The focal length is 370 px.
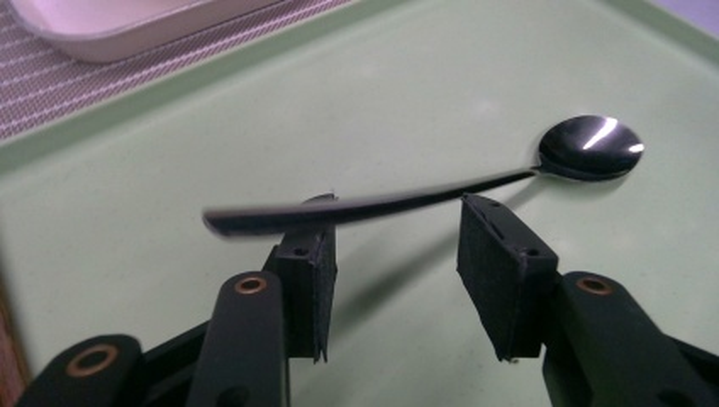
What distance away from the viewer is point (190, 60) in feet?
0.59

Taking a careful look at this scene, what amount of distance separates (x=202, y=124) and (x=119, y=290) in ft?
0.24

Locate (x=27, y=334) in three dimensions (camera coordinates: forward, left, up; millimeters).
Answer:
(111, 101, -40)

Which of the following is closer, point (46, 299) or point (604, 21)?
point (46, 299)

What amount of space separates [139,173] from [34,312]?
0.185 feet

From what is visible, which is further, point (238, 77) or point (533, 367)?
point (238, 77)

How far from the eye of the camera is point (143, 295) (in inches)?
4.73

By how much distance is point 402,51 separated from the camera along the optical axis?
7.67 inches

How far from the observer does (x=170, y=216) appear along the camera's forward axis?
13.5 centimetres

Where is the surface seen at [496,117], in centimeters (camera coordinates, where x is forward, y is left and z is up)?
(17.6, -6.5, 4.1)

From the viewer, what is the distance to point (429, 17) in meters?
0.21

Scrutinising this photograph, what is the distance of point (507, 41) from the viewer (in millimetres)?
209

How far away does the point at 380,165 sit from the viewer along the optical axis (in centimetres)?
15.6

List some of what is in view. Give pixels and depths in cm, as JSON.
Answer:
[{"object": "spoon", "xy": [475, 182], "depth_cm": 15.5}]

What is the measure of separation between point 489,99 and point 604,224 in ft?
0.26

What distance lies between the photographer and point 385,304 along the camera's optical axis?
0.13m

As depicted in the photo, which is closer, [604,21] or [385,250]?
[385,250]

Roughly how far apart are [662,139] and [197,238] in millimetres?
217
